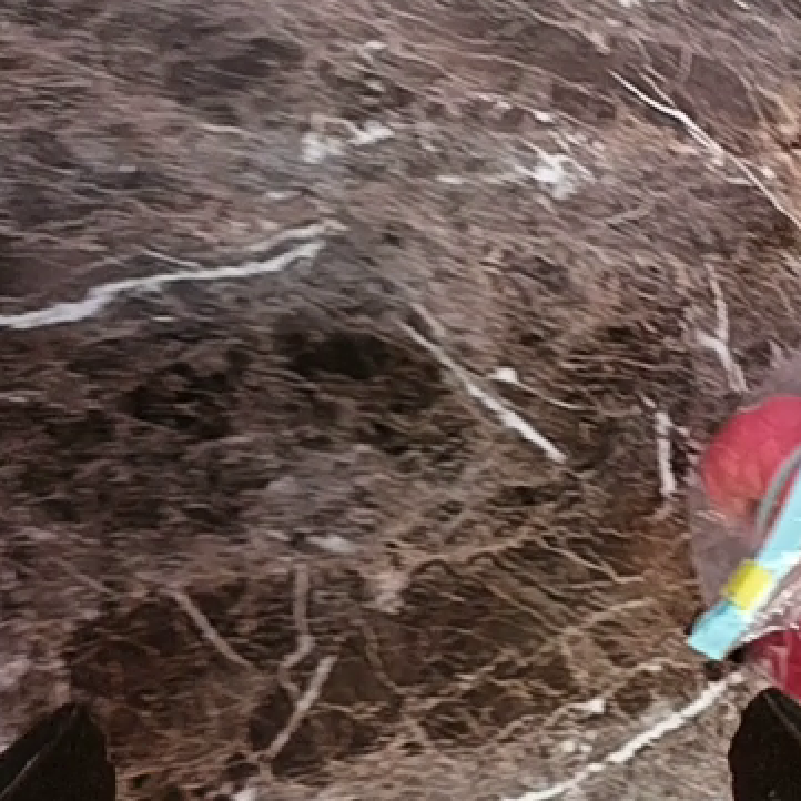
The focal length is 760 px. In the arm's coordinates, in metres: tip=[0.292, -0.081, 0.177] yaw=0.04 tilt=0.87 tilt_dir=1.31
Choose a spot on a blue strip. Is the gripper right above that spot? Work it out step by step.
Blue strip: at (720, 631)
Going straight down, the gripper lands at: (259, 691)
Offset right in the picture ≈ 0.128 m
Offset up in the picture ≈ 0.015 m
Picture right, in the arm's axes = (cos(yaw), sin(yaw)) = (cos(0.04), sin(0.04)) = (0.999, 0.040)
Picture up, in the arm's axes = (-sin(yaw), cos(yaw)) = (-0.040, 0.999)
Move = offset right × picture right + offset up × picture up = 0.128 × (0.999, 0.040) + 0.015 × (-0.040, 0.999) = (0.127, 0.020) m
Target = tip + move = (0.292, -0.081) + (0.127, 0.020) = (0.419, -0.061) m
Distance to move = √(0.127² + 0.020²) = 0.129 m
Lined up (within 0.02 m)? 0.129 ≥ 0.02, so no
